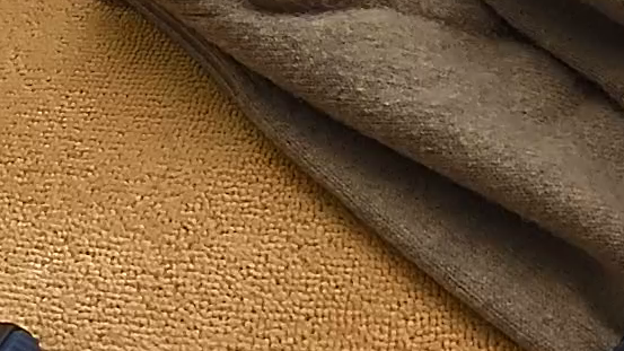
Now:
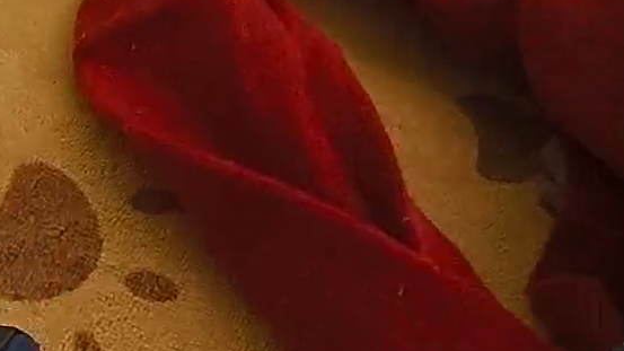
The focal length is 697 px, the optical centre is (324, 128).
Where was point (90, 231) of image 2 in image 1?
out of view
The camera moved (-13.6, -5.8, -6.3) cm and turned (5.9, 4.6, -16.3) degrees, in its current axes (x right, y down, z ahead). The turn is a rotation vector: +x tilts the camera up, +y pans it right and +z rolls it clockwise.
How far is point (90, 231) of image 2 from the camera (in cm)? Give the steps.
Same point in image 1: out of view, so can't triangulate
Depth by eye ≈ 17.4 cm
